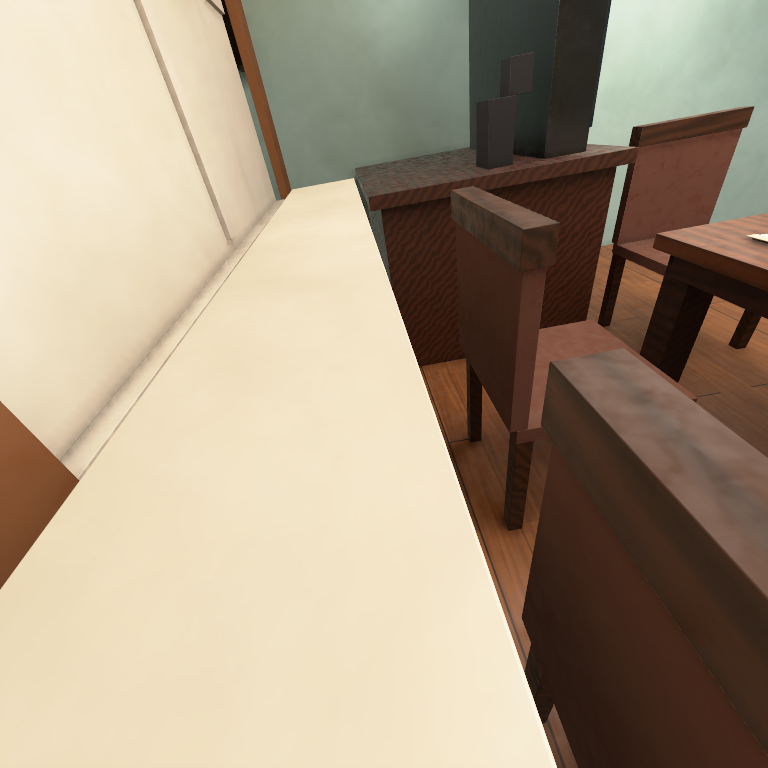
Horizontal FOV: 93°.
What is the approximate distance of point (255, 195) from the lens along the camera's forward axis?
1.84 meters

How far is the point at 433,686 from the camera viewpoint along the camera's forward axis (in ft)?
0.43

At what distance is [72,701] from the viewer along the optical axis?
144 mm

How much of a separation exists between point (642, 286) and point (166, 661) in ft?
10.51

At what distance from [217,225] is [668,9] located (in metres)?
3.37

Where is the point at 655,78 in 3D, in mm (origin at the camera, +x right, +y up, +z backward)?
(1976, 2223, -2632)

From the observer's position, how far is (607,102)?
268.5 centimetres

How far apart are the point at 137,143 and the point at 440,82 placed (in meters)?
2.46

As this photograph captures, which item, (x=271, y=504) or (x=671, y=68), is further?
(x=671, y=68)

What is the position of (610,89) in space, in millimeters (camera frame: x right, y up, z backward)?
(1654, 2151, -2642)

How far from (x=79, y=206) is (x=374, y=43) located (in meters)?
2.62

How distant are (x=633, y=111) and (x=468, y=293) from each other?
9.495 ft

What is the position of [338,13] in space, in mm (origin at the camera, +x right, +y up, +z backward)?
(-285, 2322, -2267)

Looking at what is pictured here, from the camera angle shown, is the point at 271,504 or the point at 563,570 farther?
the point at 563,570

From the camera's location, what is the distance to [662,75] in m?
2.63

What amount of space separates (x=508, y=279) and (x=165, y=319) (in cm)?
78.3

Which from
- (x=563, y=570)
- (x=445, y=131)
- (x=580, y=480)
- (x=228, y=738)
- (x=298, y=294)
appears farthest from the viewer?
(x=445, y=131)

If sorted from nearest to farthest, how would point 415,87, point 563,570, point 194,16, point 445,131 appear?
point 563,570 < point 194,16 < point 415,87 < point 445,131

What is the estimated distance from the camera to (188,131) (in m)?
1.13

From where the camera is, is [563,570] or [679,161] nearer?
[563,570]

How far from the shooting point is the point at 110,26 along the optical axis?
83.1cm

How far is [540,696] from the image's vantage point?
73.1 centimetres

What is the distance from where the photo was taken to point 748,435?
4.726ft
